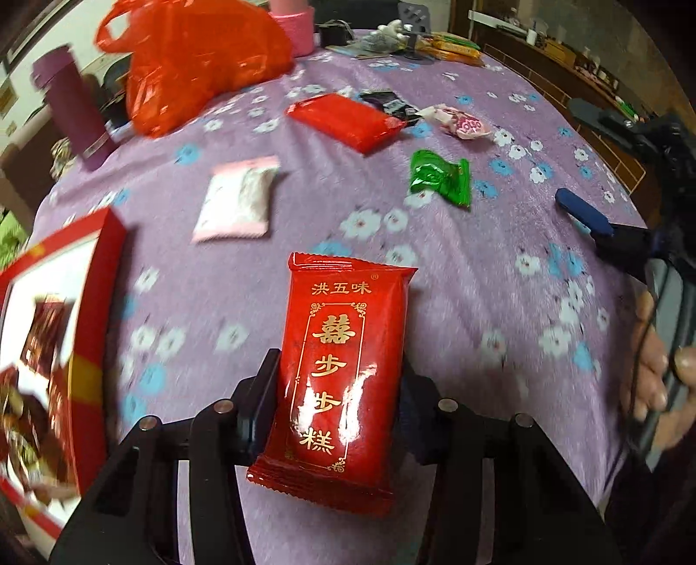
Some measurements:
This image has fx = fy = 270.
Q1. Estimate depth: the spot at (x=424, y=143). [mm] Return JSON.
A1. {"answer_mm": 209}

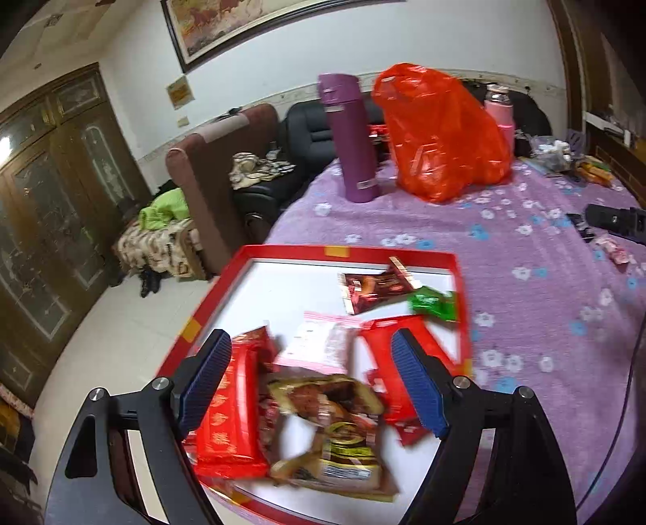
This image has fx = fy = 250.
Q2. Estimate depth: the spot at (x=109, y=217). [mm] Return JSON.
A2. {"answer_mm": 2147}

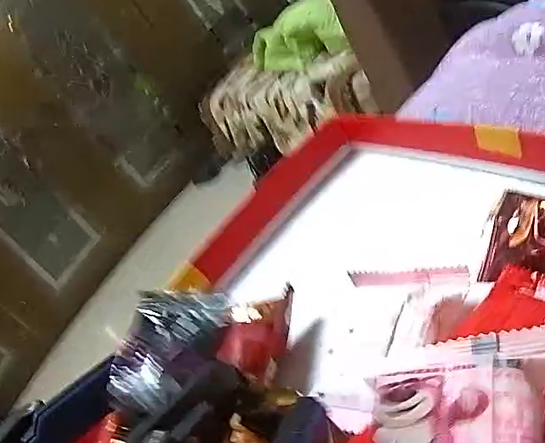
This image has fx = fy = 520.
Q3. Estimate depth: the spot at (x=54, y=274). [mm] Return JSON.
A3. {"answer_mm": 2822}

